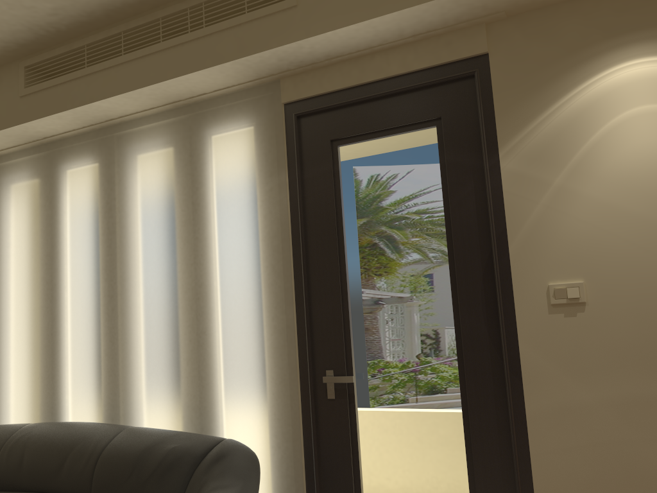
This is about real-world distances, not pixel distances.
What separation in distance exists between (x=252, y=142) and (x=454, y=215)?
1.11 meters

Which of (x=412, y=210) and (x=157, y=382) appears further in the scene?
(x=157, y=382)

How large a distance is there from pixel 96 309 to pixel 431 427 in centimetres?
201

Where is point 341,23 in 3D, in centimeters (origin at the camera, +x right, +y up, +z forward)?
(5, 95, 241)

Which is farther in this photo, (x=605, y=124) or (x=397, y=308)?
(x=397, y=308)

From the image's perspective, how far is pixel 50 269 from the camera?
348 cm

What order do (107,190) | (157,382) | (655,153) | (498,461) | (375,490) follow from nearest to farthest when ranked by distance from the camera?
(655,153) < (498,461) < (375,490) < (157,382) < (107,190)

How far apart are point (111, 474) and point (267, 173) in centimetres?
158

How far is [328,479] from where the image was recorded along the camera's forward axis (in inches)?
103

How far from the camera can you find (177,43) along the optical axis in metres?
2.79

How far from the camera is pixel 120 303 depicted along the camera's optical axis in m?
3.20

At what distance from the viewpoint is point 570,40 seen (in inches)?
90.3

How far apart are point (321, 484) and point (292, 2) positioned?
7.18 ft

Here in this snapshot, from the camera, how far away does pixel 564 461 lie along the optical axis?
2178 millimetres

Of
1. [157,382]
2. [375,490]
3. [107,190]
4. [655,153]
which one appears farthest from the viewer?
[107,190]

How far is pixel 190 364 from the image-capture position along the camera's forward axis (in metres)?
2.96

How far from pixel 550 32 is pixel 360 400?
178 centimetres

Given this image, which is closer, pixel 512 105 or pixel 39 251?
pixel 512 105

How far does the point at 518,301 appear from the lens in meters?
2.30

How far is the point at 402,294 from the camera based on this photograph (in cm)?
257

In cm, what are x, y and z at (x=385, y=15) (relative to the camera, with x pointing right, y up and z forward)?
(23, 95, 233)

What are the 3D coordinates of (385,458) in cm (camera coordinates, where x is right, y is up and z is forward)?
(26, -95, 254)

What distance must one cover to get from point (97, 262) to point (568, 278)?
2530mm
